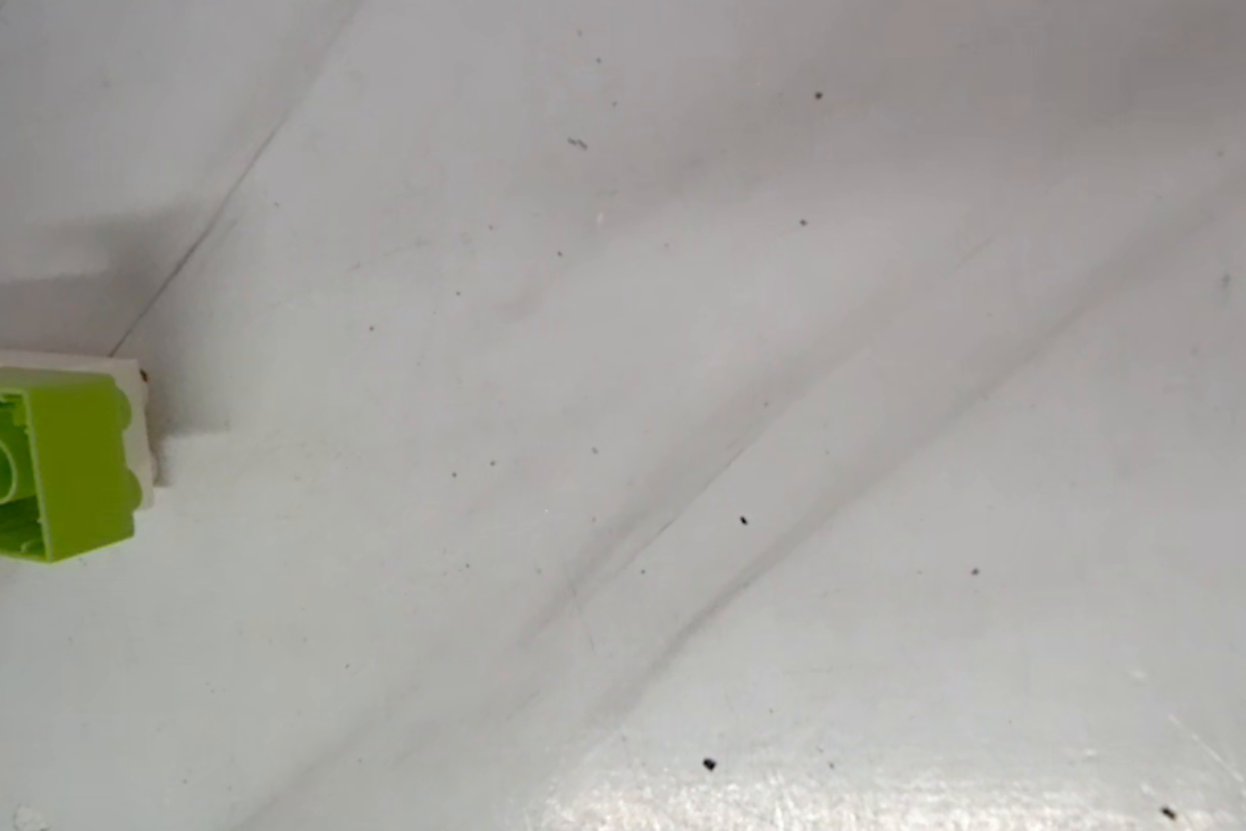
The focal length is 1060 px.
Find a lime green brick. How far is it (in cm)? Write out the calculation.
Location: (18, 428)
Edge pixels: (14, 367), (44, 561)
Apparent size = √((44 − 14)² + (561 − 367)²) = 196 px
Physical size ≈ 3.6 cm
Distance from the camera = focal length × physical size / apparent size = 1060 × 3.6 / 196 = 19.5 cm
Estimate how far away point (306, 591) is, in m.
0.24
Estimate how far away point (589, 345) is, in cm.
20.1
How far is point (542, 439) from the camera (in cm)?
20.9
